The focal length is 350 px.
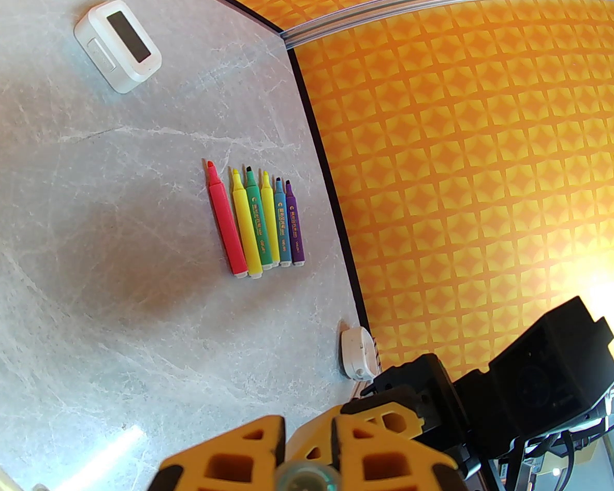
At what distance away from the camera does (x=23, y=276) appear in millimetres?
151

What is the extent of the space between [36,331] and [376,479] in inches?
7.71

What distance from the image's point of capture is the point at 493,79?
0.572 meters

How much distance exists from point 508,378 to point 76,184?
271 mm

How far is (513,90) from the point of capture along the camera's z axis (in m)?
0.562

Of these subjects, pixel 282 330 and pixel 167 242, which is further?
pixel 282 330

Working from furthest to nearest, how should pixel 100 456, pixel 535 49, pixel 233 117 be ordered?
pixel 535 49 > pixel 233 117 > pixel 100 456

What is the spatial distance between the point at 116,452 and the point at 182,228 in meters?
0.197

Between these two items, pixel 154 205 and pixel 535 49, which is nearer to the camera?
pixel 154 205

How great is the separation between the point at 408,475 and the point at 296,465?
0.025 m

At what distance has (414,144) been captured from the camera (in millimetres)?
669

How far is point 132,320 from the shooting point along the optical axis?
226 mm

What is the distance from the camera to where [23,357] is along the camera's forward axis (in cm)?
13.8

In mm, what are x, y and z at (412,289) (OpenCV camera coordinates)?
(237, 99, 751)

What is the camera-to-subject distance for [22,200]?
15.5 cm

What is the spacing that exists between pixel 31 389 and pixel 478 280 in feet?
2.536

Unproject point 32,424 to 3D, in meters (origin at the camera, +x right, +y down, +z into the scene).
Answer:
(-0.160, 0.104, 0.129)

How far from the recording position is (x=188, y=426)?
0.248m

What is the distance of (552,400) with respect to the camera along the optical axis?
9.0cm

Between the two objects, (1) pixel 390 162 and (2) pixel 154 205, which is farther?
(1) pixel 390 162

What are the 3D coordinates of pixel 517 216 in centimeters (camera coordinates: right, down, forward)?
(44.3, -6.3, 62.9)

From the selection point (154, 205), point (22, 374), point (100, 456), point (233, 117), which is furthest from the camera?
point (233, 117)

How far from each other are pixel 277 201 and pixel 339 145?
335 millimetres
